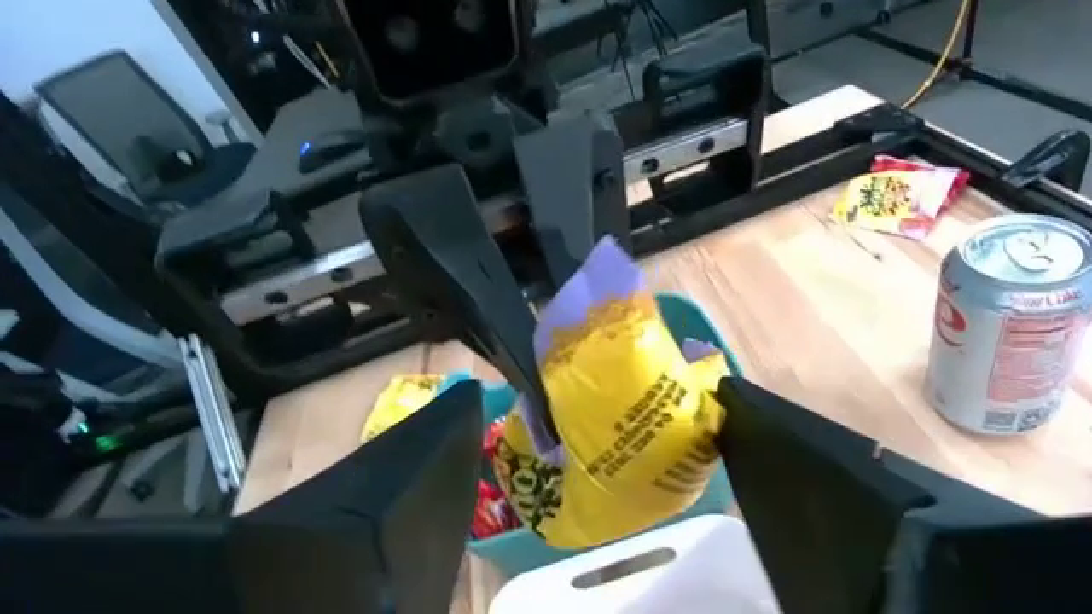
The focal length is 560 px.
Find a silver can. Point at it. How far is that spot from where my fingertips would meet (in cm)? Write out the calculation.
Where the fingertips would meet: at (611, 402), depth ≈ 10.9 cm
Silver can: at (1014, 297), depth ≈ 26.4 cm
Ahead = object depth − fingertip depth = 26.4 − 10.9 = 15.5 cm
Right of the fingertips ≈ 20.9 cm
Down from the fingertips ≈ -2.4 cm
Distance = √(ahead² + right² + down²) = √(15.5² + 20.9² + (-2.4)²) = 26.1 cm
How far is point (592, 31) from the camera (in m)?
0.929
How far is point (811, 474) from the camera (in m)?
0.074
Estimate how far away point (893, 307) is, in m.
0.425
